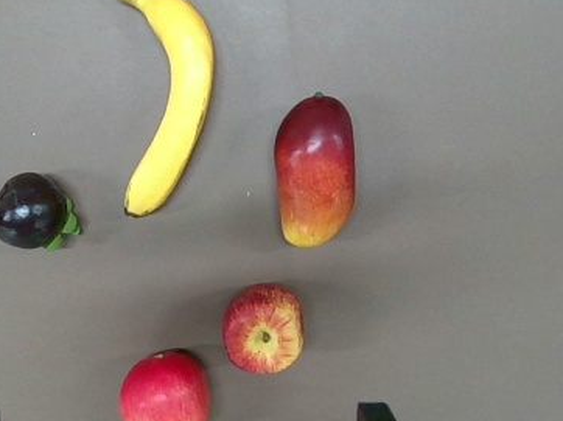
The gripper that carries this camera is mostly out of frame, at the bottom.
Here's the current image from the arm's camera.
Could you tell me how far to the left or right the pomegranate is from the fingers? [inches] Close to 1.4 inches left.
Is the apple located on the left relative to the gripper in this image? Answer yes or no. no
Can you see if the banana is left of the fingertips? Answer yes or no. yes
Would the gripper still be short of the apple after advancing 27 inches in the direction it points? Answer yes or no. no
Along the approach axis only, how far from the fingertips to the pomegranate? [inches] That'd be 12.4 inches.
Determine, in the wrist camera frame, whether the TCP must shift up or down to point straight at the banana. Camera frame says up.
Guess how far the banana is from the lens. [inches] 18.7 inches or so.
